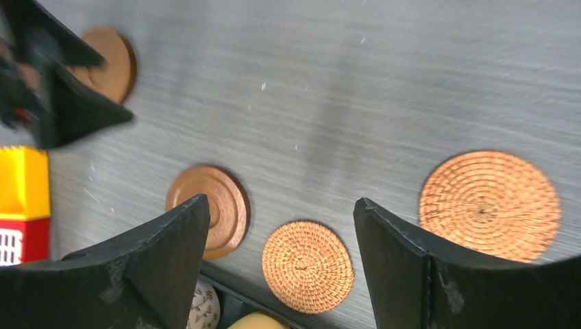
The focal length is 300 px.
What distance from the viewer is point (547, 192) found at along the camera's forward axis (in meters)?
0.24

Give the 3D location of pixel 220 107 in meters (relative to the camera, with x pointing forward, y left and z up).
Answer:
(0.342, 0.077, 0.070)

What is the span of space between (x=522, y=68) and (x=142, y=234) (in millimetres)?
312

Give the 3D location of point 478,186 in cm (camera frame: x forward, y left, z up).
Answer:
(26.0, -17.0, -1.6)

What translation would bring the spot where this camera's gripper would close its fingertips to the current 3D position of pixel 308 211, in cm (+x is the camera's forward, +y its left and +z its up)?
(16.6, -2.6, -2.8)

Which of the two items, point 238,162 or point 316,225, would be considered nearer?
point 316,225

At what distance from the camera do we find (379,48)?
28.6 centimetres

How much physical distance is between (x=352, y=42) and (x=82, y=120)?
10.23 inches

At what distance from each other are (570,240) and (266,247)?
0.27 meters

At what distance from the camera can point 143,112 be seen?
377 millimetres

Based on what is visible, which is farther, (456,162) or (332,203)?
(332,203)

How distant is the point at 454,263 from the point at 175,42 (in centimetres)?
38.0

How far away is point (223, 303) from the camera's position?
35.1cm

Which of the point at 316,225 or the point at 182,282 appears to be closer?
the point at 182,282

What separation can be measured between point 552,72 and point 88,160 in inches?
20.84

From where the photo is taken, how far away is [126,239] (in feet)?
0.30

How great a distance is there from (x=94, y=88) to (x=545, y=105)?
0.50 m

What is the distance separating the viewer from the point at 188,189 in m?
0.35

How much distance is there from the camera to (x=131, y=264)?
0.249 feet

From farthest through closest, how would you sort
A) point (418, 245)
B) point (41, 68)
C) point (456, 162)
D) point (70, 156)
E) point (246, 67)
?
1. point (70, 156)
2. point (246, 67)
3. point (456, 162)
4. point (41, 68)
5. point (418, 245)

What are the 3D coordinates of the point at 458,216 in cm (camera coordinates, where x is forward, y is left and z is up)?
(26.7, -15.5, -4.4)

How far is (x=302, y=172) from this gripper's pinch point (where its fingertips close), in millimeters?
168

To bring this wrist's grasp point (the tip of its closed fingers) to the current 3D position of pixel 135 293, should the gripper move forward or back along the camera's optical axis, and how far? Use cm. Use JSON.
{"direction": "back", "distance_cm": 7.1}

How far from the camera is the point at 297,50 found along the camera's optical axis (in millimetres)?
311

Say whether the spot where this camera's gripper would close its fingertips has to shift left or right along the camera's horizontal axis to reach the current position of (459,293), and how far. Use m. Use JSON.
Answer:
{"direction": "right", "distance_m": 0.039}

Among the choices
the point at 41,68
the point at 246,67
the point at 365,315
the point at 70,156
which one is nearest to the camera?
the point at 41,68

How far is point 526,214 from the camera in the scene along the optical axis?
25.0cm
